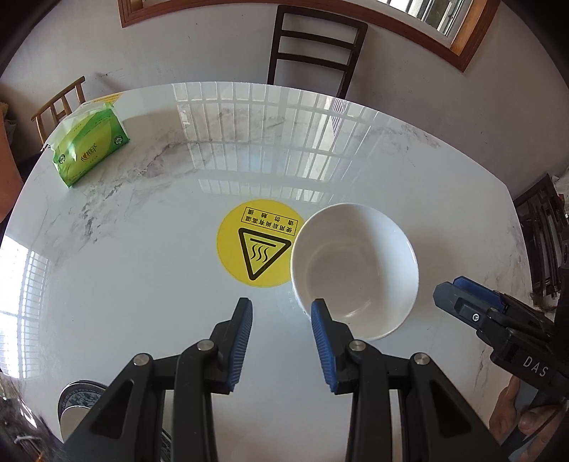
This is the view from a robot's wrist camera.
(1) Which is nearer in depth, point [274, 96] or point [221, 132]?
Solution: point [221, 132]
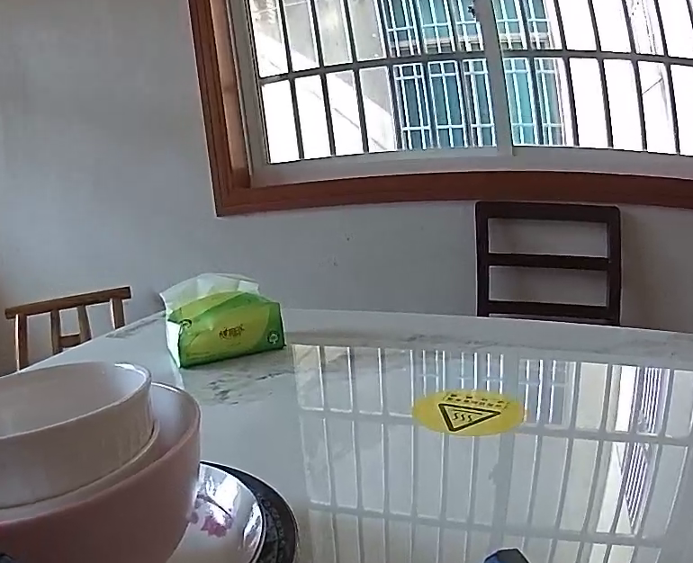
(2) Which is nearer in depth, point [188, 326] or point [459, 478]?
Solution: point [459, 478]
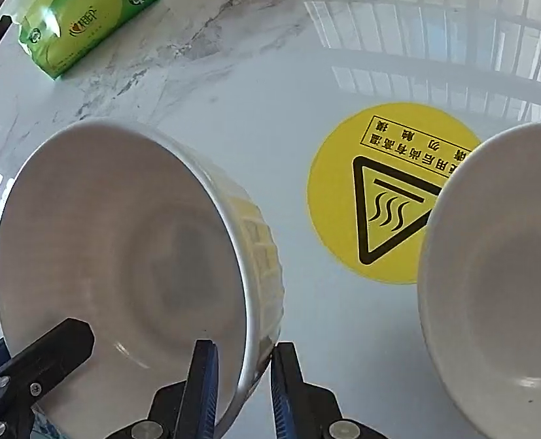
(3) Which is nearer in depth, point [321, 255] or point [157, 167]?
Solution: point [157, 167]
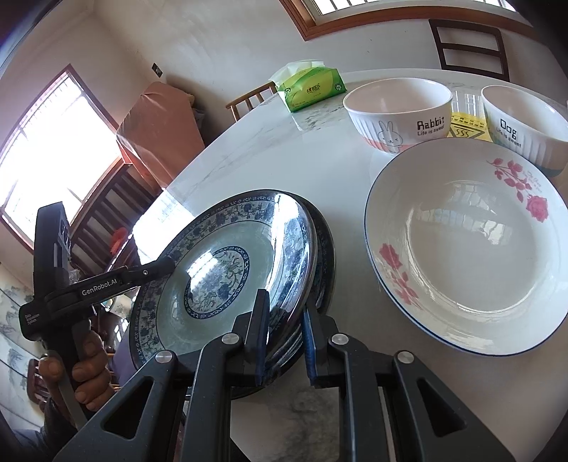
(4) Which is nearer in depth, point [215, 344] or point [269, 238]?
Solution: point [215, 344]
